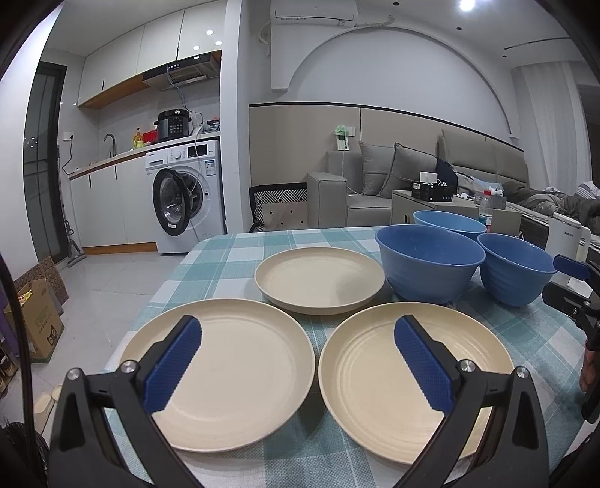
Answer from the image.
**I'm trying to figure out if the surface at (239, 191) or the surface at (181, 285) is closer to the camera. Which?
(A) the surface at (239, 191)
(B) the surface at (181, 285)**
B

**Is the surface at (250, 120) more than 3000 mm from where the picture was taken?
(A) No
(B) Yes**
A

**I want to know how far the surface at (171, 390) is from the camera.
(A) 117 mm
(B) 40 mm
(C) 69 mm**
C

